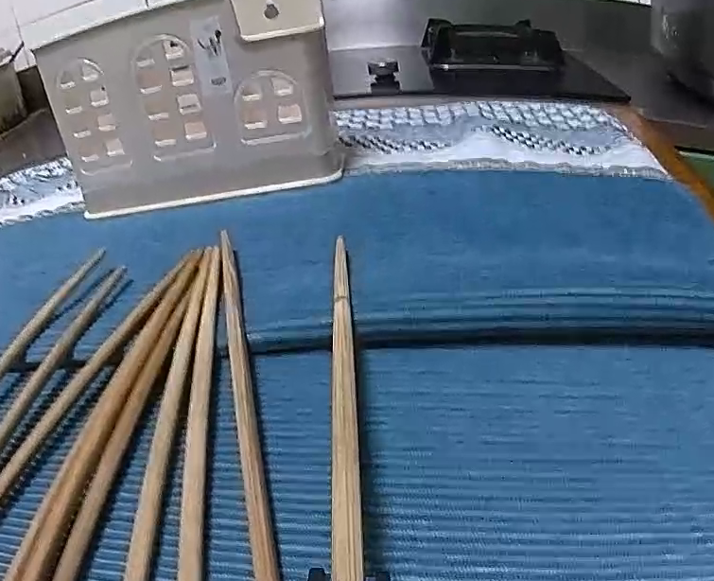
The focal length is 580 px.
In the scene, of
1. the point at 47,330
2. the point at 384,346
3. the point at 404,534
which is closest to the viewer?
the point at 404,534

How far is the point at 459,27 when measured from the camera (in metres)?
0.926

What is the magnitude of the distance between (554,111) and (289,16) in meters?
0.277

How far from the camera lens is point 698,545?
0.144m

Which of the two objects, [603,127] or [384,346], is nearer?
[384,346]

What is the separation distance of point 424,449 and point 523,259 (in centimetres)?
11.4

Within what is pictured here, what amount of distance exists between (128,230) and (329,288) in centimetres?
18.2

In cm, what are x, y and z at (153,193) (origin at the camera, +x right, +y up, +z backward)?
(-13.9, 7.3, -38.8)

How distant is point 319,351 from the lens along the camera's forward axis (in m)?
0.243

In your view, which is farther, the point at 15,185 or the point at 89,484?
the point at 15,185

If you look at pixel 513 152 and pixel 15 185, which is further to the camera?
pixel 15 185

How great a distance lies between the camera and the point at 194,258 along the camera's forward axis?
0.296m

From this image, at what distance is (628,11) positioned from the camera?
986mm

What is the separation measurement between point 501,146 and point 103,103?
0.279m

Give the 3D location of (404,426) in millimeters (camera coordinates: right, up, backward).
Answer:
(17, -47, -200)

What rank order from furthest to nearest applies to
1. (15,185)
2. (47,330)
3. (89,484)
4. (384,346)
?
1. (15,185)
2. (47,330)
3. (384,346)
4. (89,484)

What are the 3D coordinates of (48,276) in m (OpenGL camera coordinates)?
(-0.191, 0.018, -0.332)

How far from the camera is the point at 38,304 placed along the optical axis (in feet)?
0.995

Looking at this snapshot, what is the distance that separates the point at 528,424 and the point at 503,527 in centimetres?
4.5

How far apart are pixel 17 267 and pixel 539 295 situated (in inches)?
13.12

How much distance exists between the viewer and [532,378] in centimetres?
21.5

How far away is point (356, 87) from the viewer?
0.762 meters

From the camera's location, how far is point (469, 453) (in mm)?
186
